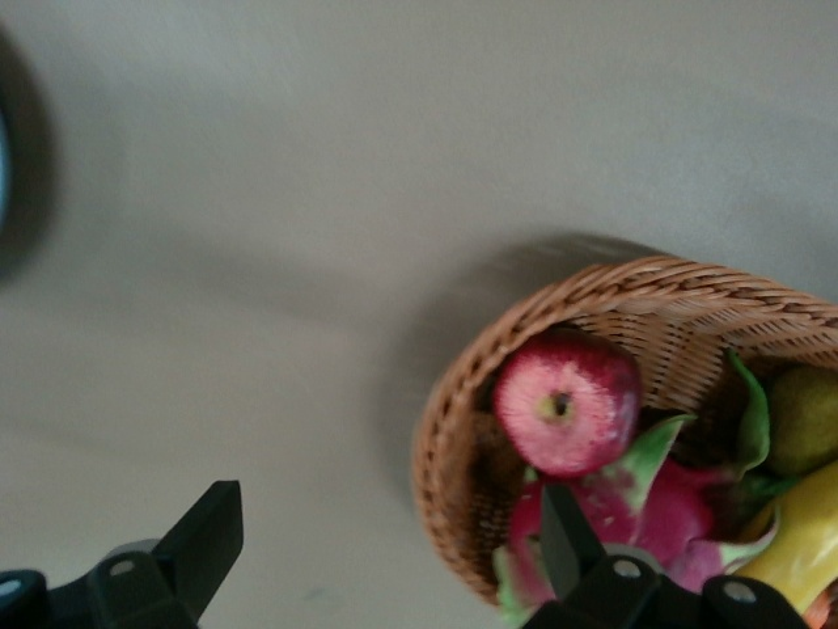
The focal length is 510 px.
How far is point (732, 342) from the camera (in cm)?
30.7
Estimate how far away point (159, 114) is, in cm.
28.4
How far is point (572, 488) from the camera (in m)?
0.267
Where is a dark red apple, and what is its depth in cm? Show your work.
Position in the image: (568, 392)
Opposite edges: (498, 380), (634, 425)
Apparent size = sqrt((634 - 498)^2 + (425 - 380)^2) = 143 px
Actual size: about 6.7 cm
Depth = focal length * actual size / apparent size = 510 * 6.7 / 143 = 23.9 cm
